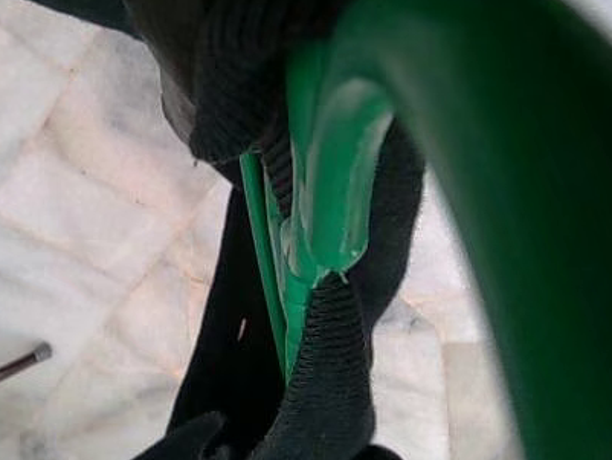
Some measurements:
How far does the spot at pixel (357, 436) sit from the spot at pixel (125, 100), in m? 0.72 m
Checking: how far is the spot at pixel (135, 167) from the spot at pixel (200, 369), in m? 0.63 m
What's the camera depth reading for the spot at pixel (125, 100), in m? 0.80 m
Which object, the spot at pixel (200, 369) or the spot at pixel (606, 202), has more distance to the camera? the spot at pixel (200, 369)
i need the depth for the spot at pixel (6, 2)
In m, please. 0.73 m
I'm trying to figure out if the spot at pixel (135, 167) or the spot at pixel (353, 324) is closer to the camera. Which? the spot at pixel (353, 324)
